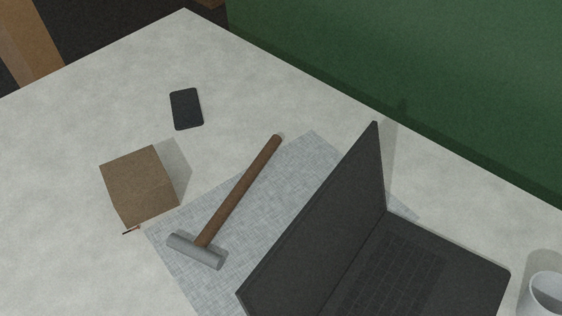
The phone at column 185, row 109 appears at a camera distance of 103 centimeters.
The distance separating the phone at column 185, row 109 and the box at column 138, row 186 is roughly 30 centimeters.
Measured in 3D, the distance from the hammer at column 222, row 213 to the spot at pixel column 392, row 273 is 32 centimeters.
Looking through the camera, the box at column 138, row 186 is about 79 centimeters away.
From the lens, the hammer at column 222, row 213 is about 80 centimeters away.
